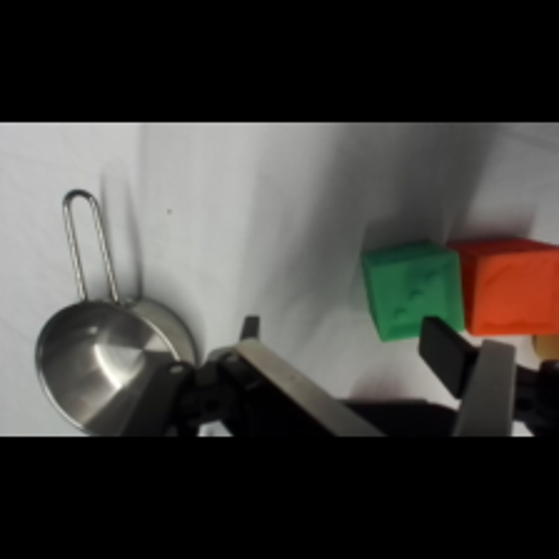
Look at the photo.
depth check: the red block at column 505, row 288 vs the steel measuring cup at column 108, row 355, which is farther -> The steel measuring cup.
Is the point at column 33, row 255 further away from the camera than the point at column 542, row 148? Yes or no? -> Yes.
Is the green block at column 410, row 290 nearer the camera than the point at column 68, row 203, or is it the reverse? -> The green block at column 410, row 290.
Relative to the camera, is the point at column 480, row 308 nearer than the point at column 113, row 400? Yes or no? -> Yes.
How far off is the point at column 165, row 303 from whoever took this picture in inches? -> 10.7 inches.
